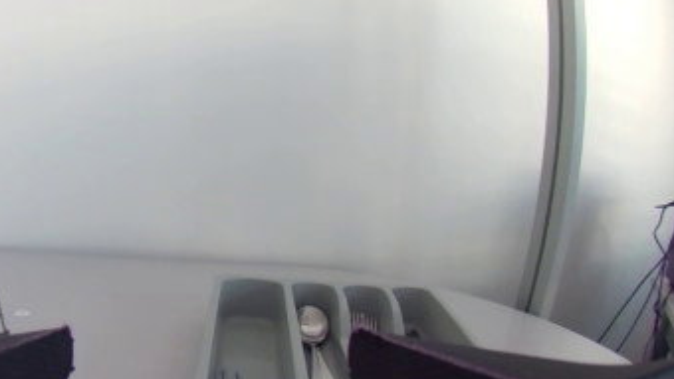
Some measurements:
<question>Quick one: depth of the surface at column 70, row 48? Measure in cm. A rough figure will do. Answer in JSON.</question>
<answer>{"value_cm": 66}</answer>
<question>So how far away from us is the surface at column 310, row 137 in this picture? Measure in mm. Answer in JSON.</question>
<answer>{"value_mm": 803}</answer>
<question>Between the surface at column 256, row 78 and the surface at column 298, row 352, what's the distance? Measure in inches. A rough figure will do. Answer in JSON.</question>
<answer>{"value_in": 20}</answer>
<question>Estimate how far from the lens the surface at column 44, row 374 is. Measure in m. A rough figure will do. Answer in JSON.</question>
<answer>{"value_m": 0.08}</answer>
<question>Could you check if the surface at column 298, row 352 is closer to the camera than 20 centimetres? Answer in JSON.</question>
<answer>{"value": false}</answer>
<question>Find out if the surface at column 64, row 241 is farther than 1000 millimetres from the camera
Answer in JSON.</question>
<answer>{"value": false}</answer>
